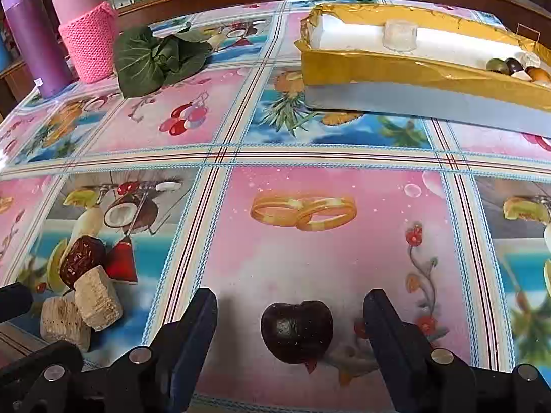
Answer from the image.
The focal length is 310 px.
Question: How far is the small round plum-like fruit from where the picture was taken? I need it in centimeters. Return JSON.
Answer: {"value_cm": 10.3}

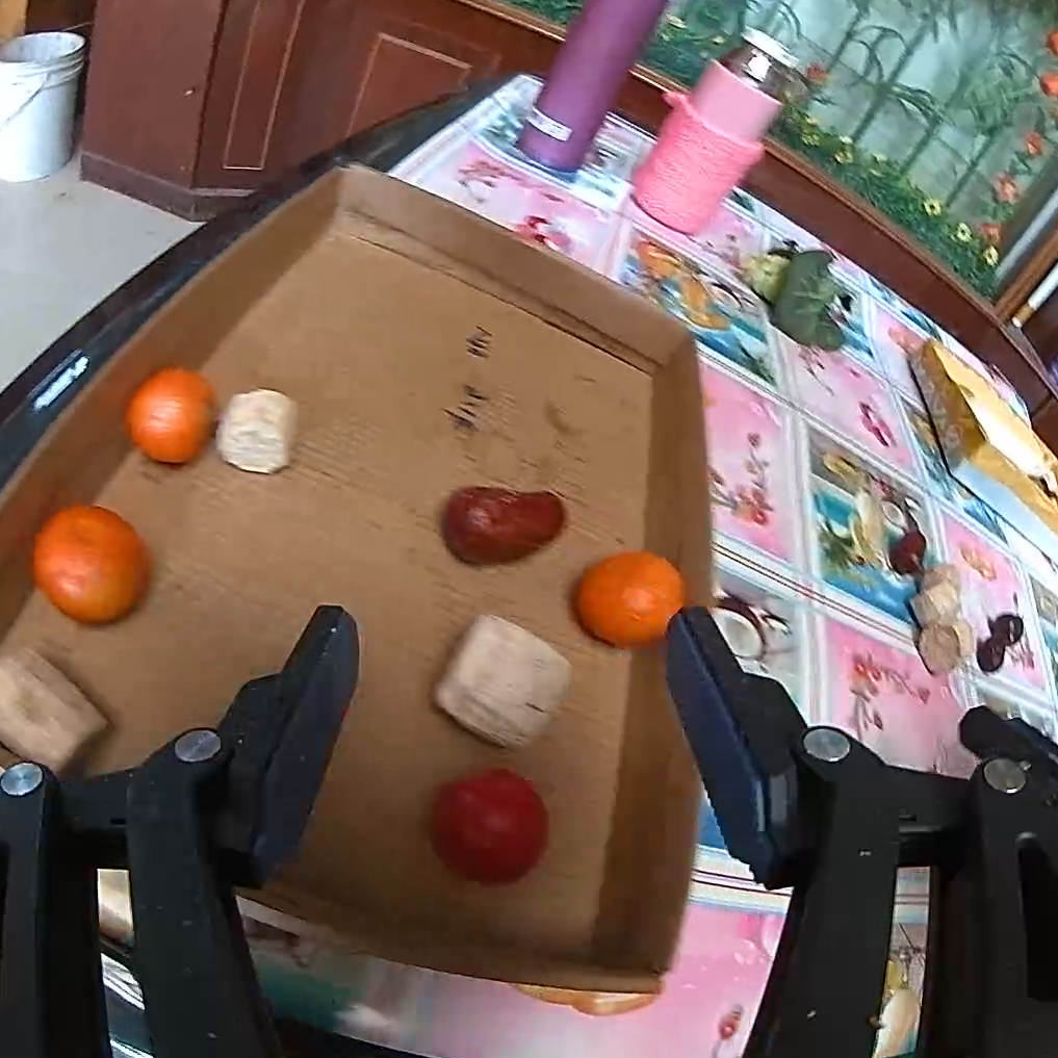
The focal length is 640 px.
Question: How far is the dark red date from where the picture was taken? I need it in centimeters. Return JSON.
Answer: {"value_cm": 20.9}

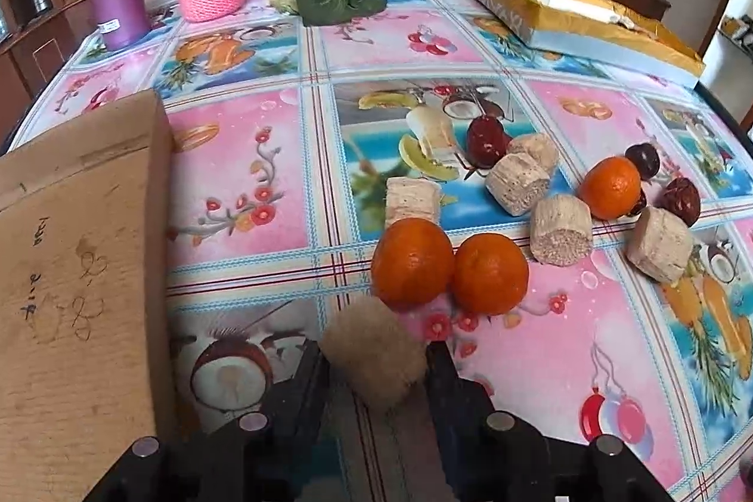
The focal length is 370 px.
Question: How far is the beige cylindrical puff block from where the picture was taken? I need it in centimeters. Return JSON.
Answer: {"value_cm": 10.4}

